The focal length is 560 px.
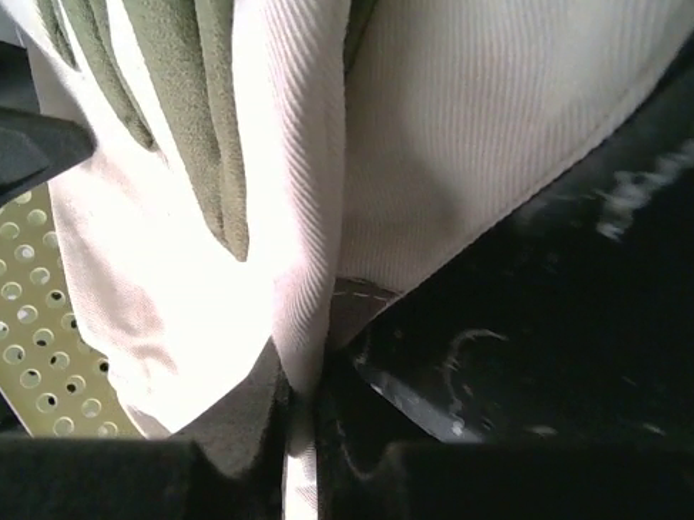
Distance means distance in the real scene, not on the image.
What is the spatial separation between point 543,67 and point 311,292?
5.1 centimetres

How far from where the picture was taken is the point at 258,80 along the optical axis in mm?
82

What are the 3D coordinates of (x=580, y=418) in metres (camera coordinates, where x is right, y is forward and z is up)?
(0.039, 0.095, -0.027)

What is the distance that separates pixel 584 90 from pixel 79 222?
166 mm

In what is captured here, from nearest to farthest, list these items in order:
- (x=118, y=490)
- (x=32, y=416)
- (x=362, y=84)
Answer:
(x=118, y=490) < (x=362, y=84) < (x=32, y=416)

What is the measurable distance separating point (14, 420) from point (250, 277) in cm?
44.1

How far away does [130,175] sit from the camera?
0.156 m

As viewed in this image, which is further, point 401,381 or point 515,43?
point 401,381

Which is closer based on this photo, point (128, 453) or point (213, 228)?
point (128, 453)

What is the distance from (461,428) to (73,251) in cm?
14.1

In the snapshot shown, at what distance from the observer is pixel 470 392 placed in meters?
0.115

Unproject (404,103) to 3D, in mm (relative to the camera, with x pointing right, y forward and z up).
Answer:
(8, 82, 23)

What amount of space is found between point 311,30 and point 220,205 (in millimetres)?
63

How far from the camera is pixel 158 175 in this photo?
144 millimetres

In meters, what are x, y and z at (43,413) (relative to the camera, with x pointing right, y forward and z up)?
(-0.152, 0.269, -0.077)

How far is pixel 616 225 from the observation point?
72 mm

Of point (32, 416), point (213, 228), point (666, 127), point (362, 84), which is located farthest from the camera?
point (32, 416)

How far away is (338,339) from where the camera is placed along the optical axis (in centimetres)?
11.4

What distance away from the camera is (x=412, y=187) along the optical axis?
9.0 centimetres

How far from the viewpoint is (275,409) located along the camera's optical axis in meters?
0.090

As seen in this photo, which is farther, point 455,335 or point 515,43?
point 455,335

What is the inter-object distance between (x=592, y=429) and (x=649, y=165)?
0.049 m

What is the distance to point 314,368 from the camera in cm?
10.8
